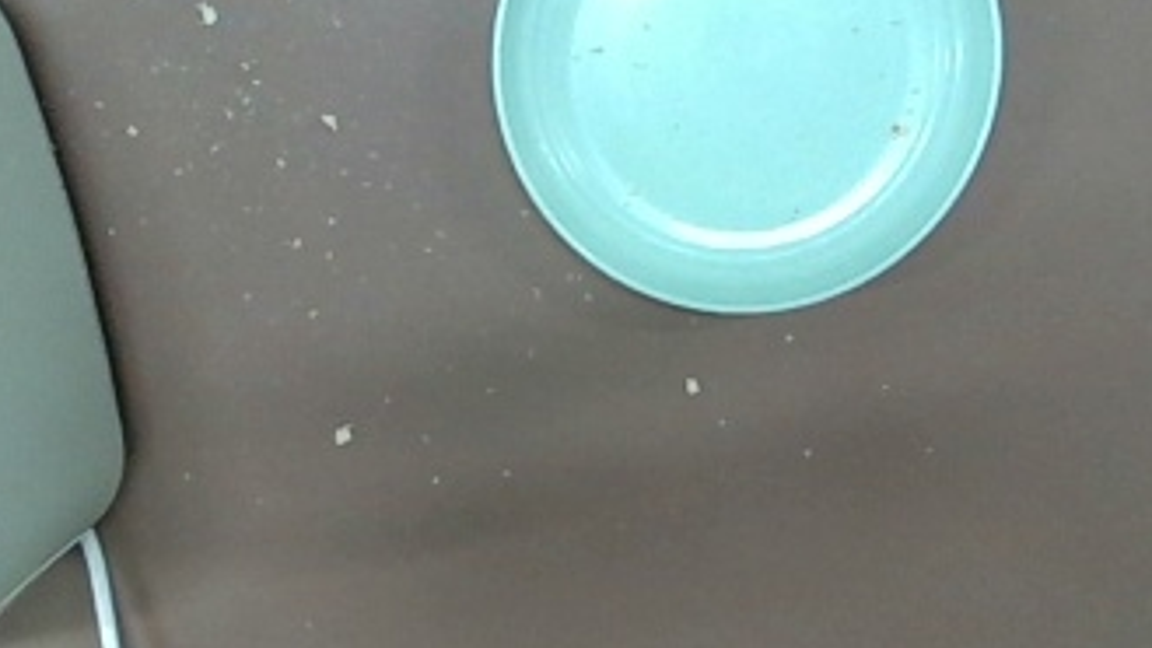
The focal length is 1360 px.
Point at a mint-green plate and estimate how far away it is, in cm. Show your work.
Position in the image: (747, 33)
Edge pixels: (495, 56), (999, 56)
Size in the image = 999 - 495 = 504 px
Real size ~ 19.7 cm
Distance from the camera = focal length * real size / size in the image = 1360 * 19.7 / 504 = 53.2 cm
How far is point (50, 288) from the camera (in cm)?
52.4
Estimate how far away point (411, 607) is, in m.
0.600
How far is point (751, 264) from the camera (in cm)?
55.8
